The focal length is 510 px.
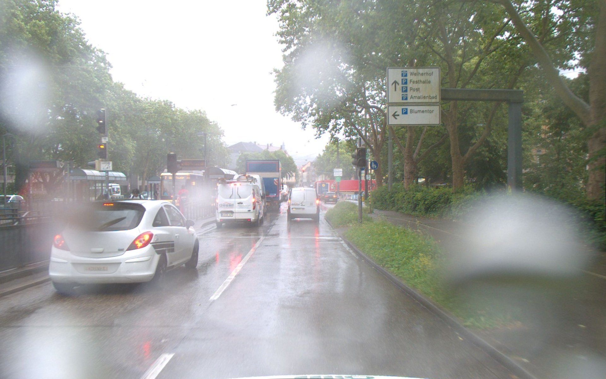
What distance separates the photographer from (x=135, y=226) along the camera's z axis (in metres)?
7.81

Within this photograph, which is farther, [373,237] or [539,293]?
[373,237]

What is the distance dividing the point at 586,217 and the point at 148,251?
32.9 ft

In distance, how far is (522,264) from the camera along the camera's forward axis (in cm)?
1032

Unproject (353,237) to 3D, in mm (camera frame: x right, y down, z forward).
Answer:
(1534, 1628, 17221)

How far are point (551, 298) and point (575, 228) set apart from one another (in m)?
6.31

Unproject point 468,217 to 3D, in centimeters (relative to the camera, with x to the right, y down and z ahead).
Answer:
(664, 122, 2113)

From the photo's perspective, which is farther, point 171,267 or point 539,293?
point 171,267

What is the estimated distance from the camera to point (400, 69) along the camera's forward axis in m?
17.5

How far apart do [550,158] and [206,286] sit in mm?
33070

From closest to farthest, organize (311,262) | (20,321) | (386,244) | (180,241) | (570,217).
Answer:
(20,321) → (180,241) → (386,244) → (570,217) → (311,262)

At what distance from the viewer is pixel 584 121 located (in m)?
13.5

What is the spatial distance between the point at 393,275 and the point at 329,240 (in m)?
8.28

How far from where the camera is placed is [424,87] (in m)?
17.5

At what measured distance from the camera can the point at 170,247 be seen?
8.43 metres

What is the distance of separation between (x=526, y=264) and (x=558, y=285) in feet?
7.60

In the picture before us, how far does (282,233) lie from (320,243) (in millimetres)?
12573

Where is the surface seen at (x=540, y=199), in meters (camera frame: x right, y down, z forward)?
(6.74, 0.37, 14.79)

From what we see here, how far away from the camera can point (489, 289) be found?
728cm

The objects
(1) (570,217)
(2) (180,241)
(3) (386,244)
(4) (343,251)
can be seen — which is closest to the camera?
(2) (180,241)

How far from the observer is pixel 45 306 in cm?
740

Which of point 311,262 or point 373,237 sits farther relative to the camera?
point 311,262

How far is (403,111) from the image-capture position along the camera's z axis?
17.5 metres
